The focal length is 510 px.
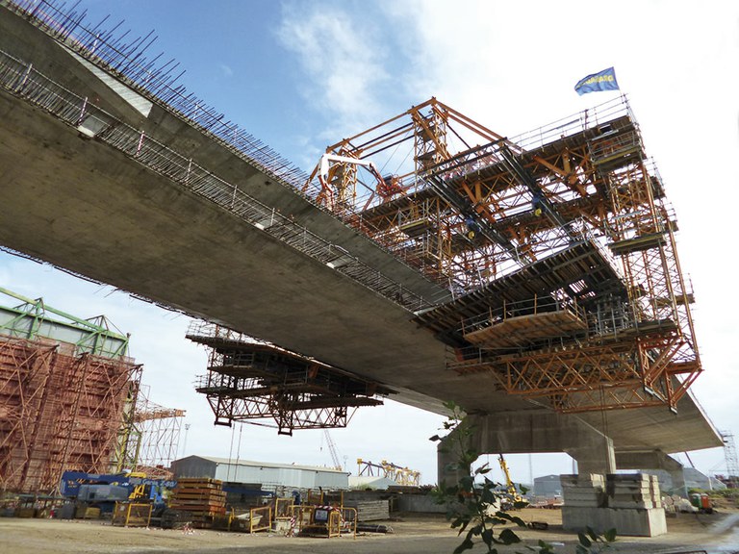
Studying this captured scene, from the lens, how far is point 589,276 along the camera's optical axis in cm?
2419

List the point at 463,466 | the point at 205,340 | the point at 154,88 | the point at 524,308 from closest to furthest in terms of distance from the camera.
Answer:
1. the point at 463,466
2. the point at 154,88
3. the point at 524,308
4. the point at 205,340

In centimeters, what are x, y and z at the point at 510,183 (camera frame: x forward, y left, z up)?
(3039, -833, 554)

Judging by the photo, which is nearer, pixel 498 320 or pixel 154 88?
pixel 154 88

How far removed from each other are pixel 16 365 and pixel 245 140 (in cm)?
3476

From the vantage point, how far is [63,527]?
21.6 metres

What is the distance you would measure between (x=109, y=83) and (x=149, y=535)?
17242 millimetres

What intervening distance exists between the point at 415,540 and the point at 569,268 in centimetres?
1373

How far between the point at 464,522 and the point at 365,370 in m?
31.2

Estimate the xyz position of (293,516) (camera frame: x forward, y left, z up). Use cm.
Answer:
(2570, 382, -1199)

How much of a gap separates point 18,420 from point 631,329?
148 ft

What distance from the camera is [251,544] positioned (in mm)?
17969

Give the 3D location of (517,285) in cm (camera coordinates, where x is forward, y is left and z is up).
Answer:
(2364, -679, -38)

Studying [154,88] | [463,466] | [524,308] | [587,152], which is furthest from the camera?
[587,152]

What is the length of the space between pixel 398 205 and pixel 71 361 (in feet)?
111

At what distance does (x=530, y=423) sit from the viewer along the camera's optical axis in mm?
39969

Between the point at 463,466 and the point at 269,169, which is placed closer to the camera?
the point at 463,466

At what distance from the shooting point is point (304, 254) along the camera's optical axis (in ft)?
66.5

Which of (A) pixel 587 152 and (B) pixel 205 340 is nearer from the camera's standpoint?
(A) pixel 587 152

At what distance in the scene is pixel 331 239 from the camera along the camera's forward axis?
84.0 ft

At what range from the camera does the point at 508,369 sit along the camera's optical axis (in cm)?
2564

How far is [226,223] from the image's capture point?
60.7ft

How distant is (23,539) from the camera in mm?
16844
